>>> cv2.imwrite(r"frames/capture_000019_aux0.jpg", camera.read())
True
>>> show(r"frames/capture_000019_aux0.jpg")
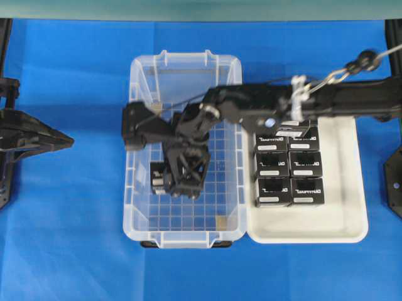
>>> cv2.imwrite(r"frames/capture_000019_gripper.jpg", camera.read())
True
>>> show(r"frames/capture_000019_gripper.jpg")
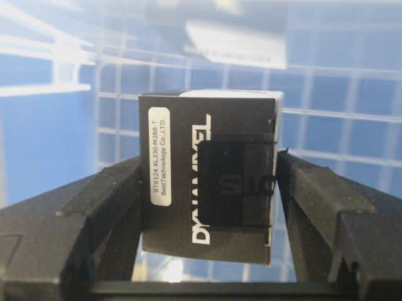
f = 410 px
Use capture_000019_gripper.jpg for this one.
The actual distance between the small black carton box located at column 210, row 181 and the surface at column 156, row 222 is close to 2.5 cm.
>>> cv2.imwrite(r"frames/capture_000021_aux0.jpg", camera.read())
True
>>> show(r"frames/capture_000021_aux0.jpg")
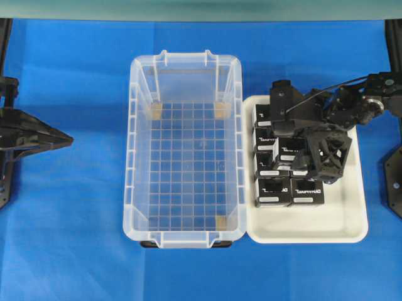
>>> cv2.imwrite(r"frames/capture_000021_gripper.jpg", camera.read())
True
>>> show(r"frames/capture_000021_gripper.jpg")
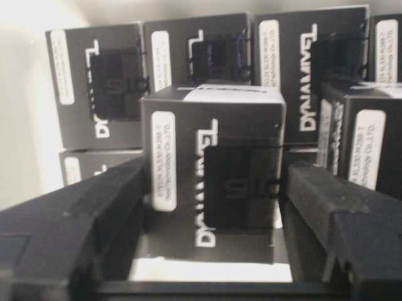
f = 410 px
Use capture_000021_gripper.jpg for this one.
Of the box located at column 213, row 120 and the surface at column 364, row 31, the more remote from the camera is the surface at column 364, row 31.
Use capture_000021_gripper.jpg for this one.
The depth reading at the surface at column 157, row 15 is 20.2 cm.
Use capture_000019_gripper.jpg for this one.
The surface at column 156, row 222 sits 14.4 cm from the camera.
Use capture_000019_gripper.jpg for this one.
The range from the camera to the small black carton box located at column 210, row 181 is 13.6 cm.
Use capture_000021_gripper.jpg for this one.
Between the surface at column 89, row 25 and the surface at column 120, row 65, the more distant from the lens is the surface at column 89, row 25.
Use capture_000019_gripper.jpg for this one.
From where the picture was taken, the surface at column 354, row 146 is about 20.4 cm away.
